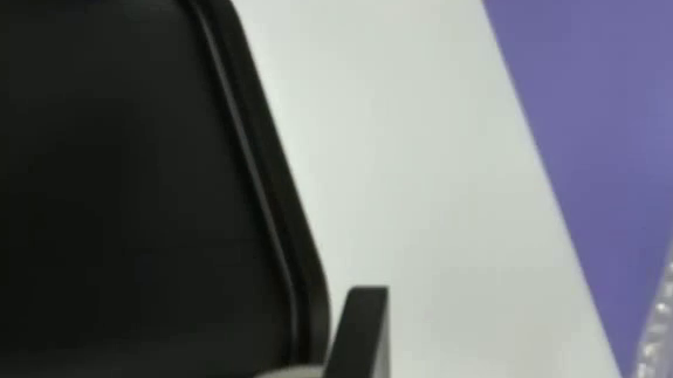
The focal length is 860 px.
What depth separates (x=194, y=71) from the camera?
1.656 feet

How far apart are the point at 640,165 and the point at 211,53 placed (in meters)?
0.272

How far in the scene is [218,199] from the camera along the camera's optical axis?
480 mm

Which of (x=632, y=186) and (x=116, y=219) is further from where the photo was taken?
(x=116, y=219)

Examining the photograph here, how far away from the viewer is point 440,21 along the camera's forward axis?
0.392 metres

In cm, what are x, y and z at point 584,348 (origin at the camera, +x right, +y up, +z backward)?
(10.3, -6.6, -34.6)

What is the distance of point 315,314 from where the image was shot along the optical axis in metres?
0.464

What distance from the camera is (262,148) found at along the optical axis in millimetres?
485

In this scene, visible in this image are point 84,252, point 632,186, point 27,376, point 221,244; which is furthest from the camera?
point 221,244

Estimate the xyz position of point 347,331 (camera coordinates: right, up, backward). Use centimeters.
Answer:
(0.2, -2.3, -13.8)

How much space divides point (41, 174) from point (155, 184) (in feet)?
0.187

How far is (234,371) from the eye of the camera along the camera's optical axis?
1.512ft

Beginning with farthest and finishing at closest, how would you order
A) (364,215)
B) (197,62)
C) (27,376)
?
1. (197,62)
2. (364,215)
3. (27,376)

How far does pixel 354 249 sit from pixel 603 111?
0.541 feet

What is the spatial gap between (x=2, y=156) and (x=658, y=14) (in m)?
0.289

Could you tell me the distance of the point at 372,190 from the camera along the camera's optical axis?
435 millimetres

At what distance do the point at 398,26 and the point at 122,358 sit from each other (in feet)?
0.655

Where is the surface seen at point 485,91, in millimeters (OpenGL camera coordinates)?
(66, 43, -375)

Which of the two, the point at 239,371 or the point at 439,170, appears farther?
the point at 239,371

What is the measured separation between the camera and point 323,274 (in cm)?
46.8

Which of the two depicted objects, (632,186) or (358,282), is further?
(358,282)

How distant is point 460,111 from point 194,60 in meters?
0.186

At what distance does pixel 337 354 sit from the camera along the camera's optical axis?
0.131m
